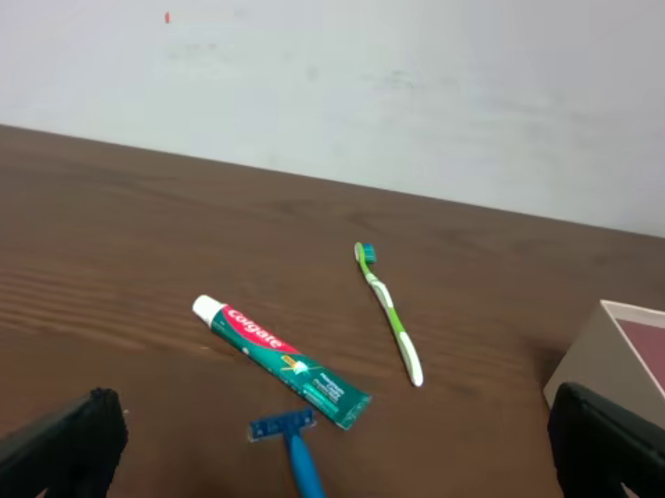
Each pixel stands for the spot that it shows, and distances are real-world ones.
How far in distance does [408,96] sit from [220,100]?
23.3 cm

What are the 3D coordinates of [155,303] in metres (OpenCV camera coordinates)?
(-0.140, 0.043, 0.355)

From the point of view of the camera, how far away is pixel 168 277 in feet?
1.258

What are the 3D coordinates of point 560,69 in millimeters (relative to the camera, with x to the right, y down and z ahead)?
(269, -212, 530)

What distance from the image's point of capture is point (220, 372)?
0.308 meters

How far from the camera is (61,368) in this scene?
28.8 centimetres

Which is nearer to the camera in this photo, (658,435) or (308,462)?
(658,435)

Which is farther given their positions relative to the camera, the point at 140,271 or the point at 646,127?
the point at 646,127

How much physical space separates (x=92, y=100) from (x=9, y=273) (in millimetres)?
305

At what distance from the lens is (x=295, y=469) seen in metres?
0.242

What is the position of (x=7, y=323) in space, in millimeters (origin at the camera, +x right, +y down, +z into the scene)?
(-229, 52, 312)

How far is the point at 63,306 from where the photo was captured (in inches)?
13.14

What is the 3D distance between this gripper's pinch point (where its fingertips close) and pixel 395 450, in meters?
0.212

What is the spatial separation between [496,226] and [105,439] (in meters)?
0.564

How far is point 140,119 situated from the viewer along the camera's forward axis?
581 millimetres

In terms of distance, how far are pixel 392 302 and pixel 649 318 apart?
0.192 metres

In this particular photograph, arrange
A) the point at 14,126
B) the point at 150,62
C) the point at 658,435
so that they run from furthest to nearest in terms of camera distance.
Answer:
the point at 14,126 > the point at 150,62 > the point at 658,435

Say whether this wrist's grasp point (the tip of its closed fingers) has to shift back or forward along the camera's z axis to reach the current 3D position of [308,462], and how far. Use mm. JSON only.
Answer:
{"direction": "forward", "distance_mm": 149}

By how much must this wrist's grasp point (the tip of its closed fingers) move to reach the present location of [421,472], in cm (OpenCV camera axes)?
(5.6, 10.2, 17.6)

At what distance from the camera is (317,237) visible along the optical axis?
48.3 cm

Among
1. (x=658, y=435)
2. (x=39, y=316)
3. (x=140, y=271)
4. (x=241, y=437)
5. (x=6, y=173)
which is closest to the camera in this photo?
(x=658, y=435)

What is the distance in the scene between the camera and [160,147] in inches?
23.64

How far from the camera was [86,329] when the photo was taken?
0.318 m

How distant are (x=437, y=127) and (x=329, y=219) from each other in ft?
0.617

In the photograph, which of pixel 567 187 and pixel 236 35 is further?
pixel 567 187

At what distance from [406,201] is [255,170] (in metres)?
0.206

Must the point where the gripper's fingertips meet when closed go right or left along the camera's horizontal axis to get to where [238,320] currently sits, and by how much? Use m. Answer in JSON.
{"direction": "left", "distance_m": 0.066}
